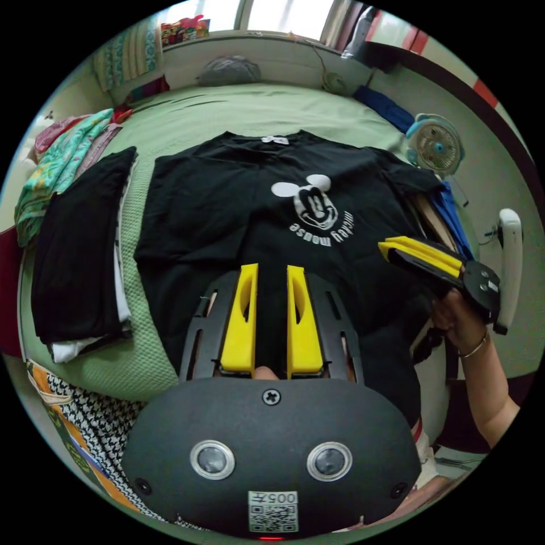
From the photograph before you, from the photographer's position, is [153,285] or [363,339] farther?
[363,339]

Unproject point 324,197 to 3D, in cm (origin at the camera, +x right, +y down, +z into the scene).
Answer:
(12.0, -19.3, 34.7)

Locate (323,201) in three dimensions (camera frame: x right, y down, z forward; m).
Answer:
(0.116, -0.181, 0.345)

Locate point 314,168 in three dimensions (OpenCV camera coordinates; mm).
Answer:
(111, -303, 375)

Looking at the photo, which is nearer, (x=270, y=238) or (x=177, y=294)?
(x=177, y=294)

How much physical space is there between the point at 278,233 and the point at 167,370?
13.81 inches

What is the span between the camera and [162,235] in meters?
0.26

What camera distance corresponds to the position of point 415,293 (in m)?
0.32

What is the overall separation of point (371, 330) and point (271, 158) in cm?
49.6

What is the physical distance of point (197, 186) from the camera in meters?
0.30

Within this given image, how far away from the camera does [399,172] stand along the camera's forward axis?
396 millimetres

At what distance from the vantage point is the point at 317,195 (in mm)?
339

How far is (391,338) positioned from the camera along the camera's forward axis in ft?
0.95

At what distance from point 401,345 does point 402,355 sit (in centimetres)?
2.5

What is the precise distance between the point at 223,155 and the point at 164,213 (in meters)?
0.22

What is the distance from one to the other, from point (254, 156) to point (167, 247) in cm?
31.9

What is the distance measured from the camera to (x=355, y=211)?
359 millimetres

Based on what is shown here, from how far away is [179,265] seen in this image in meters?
0.27

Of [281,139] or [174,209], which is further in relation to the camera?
[281,139]

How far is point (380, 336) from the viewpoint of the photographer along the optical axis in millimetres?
291

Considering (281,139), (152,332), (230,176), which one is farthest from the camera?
(281,139)

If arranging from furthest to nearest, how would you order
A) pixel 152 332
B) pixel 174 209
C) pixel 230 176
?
1. pixel 230 176
2. pixel 174 209
3. pixel 152 332

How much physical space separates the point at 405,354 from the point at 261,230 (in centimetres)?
44.2
